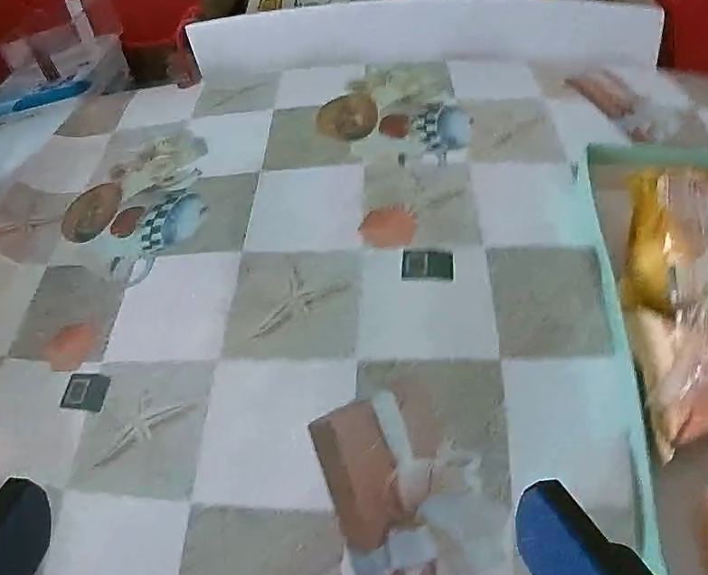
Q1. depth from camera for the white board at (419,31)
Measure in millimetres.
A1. Its depth is about 419 mm.

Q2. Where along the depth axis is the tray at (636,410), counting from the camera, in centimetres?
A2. It's roughly 18.3 cm from the lens.

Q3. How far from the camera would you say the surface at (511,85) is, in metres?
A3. Somewhere near 0.367 m.

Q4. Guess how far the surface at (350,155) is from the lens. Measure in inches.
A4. It's 13.0 in away.

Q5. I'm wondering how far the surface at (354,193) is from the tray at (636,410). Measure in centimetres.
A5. Somewhere around 18.9 cm.

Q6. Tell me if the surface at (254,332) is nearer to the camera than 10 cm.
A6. No.

